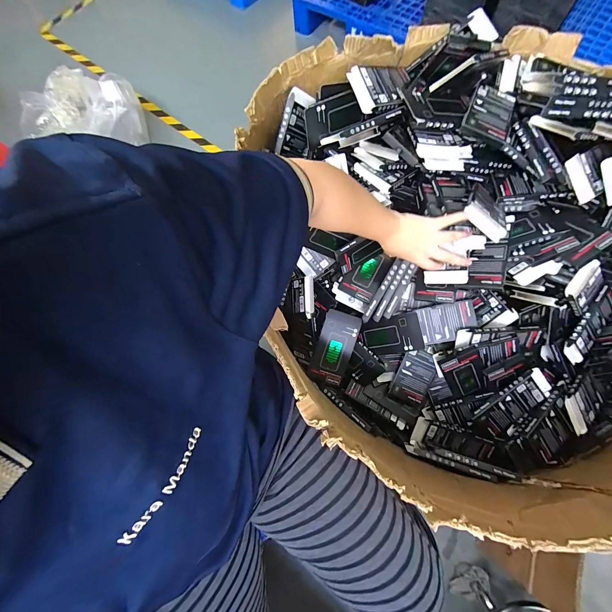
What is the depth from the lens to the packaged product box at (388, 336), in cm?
61.1
